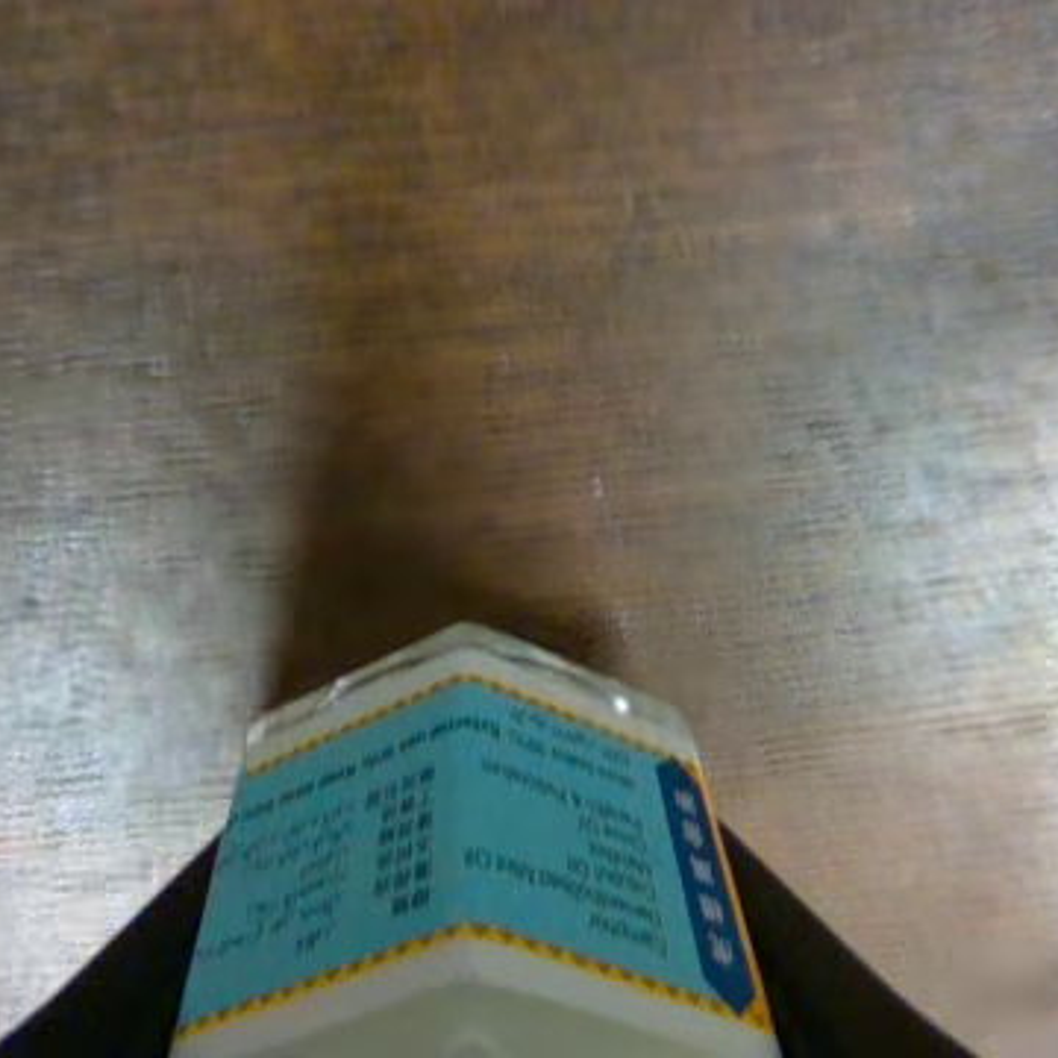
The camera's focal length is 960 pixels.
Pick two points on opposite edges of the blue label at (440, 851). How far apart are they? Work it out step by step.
Real size ≈ 4.0 cm
Edge pixels: (220, 857), (716, 844)
Apparent size = sqrt((716 - 220)^2 + (857 - 844)^2) = 496 px
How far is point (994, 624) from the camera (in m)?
0.092
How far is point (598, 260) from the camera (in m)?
0.073
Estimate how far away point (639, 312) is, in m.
0.075
